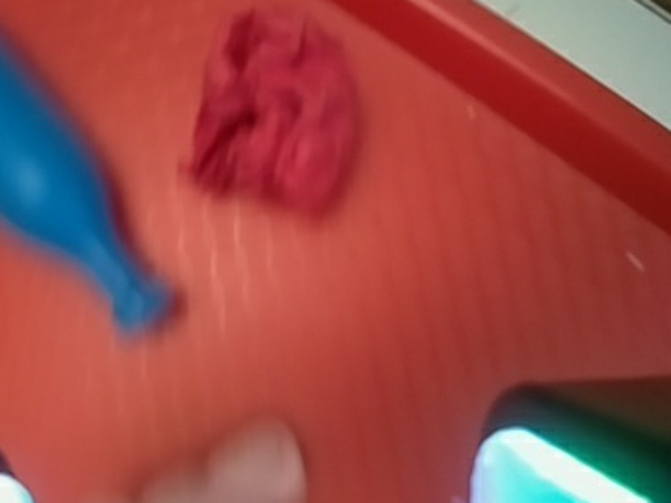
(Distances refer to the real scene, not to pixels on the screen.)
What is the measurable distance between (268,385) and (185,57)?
10.2cm

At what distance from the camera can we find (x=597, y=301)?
0.595 ft

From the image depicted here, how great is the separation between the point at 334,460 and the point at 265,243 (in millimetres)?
66

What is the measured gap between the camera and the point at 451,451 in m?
0.174

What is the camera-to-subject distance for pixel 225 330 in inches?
6.83

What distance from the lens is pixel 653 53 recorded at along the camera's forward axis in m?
0.196

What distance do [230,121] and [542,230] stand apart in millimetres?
96

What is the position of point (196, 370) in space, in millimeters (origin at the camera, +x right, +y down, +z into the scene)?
(-40, 35, 172)

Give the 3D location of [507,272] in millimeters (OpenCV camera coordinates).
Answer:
(50, 6, 180)

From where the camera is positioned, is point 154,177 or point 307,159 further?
point 154,177

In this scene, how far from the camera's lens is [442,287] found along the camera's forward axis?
0.586ft

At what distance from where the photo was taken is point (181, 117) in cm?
17.8

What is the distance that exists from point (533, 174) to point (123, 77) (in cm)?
12.7

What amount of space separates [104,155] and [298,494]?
0.113 meters

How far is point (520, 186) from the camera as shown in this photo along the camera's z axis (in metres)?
0.183

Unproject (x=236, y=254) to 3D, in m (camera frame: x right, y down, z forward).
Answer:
(-0.029, 0.001, 0.176)

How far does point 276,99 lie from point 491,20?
2.68 inches

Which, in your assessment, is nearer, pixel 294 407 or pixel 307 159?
pixel 307 159

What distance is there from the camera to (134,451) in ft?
0.552

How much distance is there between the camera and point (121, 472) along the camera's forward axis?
167mm
